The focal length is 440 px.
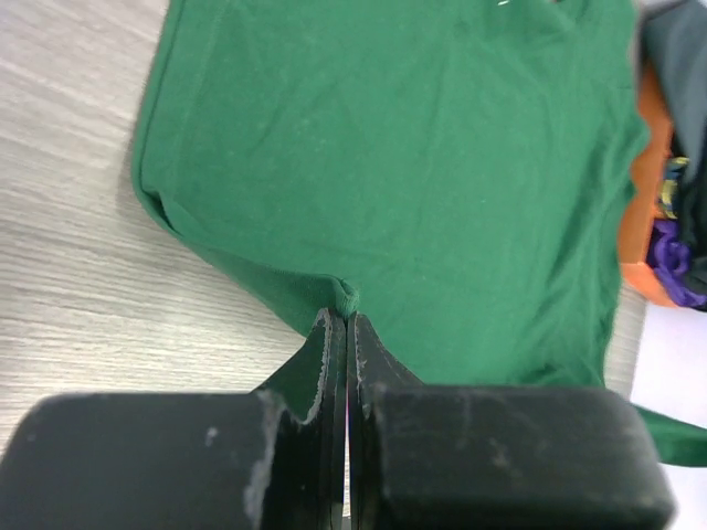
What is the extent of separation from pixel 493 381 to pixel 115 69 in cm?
42.6

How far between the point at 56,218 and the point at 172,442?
0.222m

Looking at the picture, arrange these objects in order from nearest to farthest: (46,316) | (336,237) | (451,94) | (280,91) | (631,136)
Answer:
(46,316), (280,91), (336,237), (451,94), (631,136)

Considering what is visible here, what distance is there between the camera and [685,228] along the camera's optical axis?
0.607 metres

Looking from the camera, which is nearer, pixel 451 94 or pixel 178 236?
pixel 178 236

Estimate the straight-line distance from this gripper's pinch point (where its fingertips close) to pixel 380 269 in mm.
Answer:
196

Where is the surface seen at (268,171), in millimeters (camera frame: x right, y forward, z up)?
(-54, 275, 61)

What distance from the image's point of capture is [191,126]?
0.794ft

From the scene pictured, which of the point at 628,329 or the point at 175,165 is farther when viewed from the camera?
the point at 628,329

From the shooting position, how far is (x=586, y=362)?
1.897 ft

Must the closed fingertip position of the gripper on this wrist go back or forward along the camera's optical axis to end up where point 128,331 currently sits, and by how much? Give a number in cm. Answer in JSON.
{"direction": "forward", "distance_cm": 8.3}

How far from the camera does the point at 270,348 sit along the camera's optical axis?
289 millimetres

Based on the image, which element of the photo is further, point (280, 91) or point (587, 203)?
point (587, 203)

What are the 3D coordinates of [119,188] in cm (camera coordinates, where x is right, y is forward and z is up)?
(-12.2, 22.4, 4.1)

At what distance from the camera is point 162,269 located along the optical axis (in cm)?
24.1

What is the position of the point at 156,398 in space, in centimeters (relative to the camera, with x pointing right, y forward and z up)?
(-1.6, 3.4, -1.0)

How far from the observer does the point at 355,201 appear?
32.1 cm

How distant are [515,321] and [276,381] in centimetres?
43.9

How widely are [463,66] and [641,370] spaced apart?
66.8 centimetres

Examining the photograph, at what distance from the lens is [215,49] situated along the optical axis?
0.807ft

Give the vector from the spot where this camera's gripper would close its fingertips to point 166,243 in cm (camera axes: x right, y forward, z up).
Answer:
(-10.2, 9.2, 3.2)

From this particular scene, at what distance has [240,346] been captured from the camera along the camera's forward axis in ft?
0.903

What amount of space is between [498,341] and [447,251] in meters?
0.134

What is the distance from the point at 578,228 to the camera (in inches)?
21.39

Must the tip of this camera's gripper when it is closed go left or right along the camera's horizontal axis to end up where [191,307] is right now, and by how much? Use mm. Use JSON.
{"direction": "left", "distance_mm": 92}

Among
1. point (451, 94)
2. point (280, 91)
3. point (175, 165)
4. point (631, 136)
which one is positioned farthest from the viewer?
point (631, 136)

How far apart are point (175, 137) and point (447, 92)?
24.0cm
